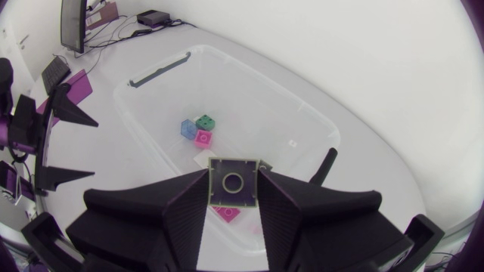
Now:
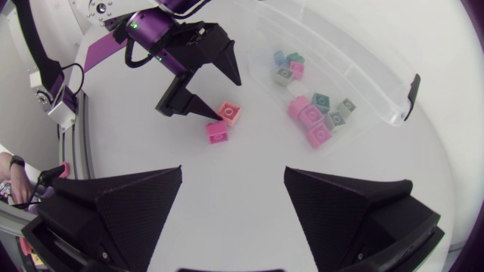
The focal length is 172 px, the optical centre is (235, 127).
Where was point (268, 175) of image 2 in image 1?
hidden
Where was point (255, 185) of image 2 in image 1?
hidden
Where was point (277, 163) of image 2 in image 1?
hidden
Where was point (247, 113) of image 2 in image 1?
hidden
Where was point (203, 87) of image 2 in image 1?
[121, 172]
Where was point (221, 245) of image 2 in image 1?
out of view
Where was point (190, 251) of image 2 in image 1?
out of view
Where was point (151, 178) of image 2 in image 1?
on the gripper
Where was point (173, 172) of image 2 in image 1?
on the gripper
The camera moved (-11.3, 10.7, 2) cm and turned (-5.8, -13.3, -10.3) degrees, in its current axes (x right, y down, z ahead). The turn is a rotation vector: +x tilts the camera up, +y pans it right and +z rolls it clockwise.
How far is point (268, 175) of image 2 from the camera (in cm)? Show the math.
In image 1: hidden, so can't triangulate
Estimated depth ≈ 25.3 cm
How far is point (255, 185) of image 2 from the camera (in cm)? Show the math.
In image 1: hidden, so can't triangulate
Estimated depth ≈ 24.5 cm
